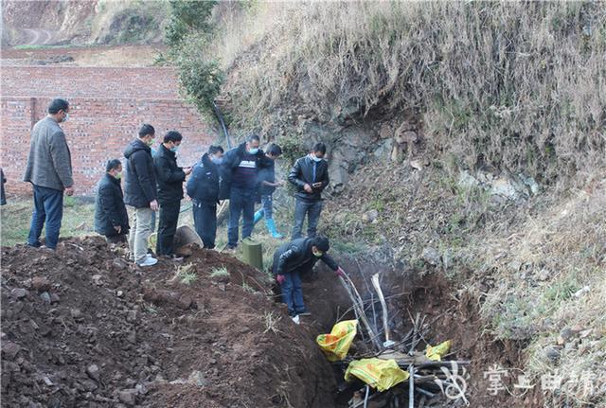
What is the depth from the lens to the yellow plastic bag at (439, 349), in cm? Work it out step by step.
Edge pixels: (424, 352), (451, 345)
Actual size across the line of sight: about 33.4 cm
Apparent size = sqrt((451 - 424)^2 + (352 - 345)^2) = 28 px
Focal length: about 670 px
Distance from the camera = focal length * actual size / apparent size = 670 * 33.4 / 28 = 799.2 cm
